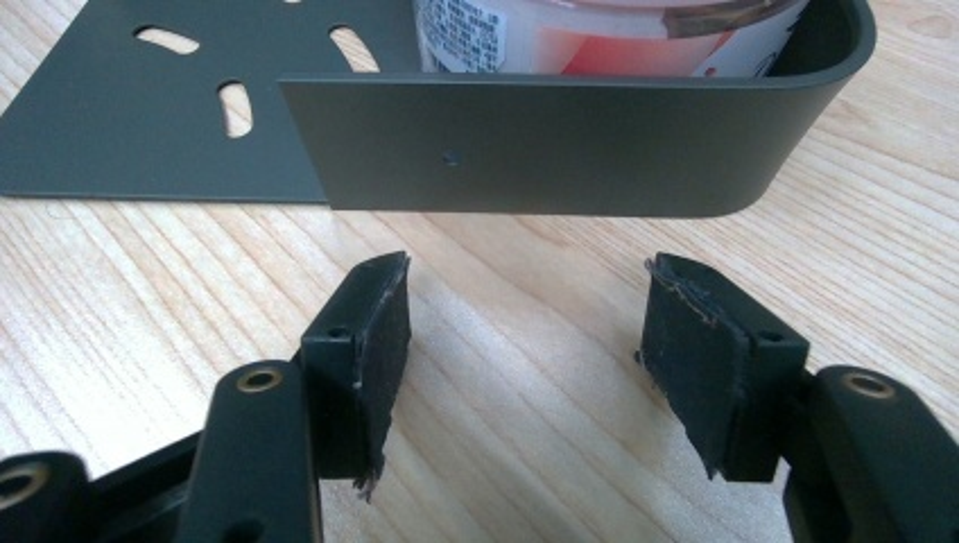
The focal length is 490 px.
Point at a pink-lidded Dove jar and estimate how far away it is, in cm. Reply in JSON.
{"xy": [654, 39], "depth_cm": 8.7}
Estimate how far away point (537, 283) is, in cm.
11.7
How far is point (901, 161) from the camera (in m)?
0.136
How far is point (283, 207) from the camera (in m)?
0.129
